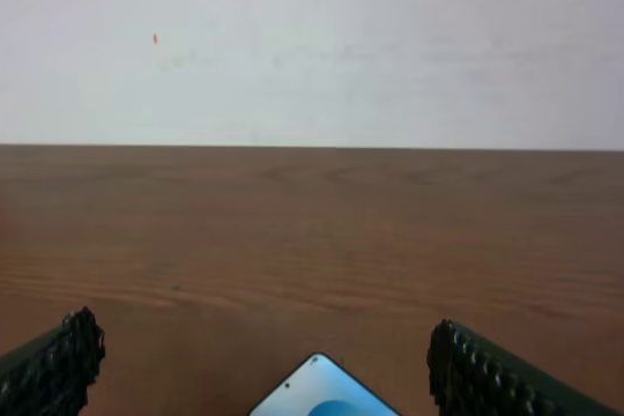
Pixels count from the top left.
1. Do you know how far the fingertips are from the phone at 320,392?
That's about 0.177 meters.
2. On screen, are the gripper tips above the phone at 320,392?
Yes.
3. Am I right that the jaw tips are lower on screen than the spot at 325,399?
No.
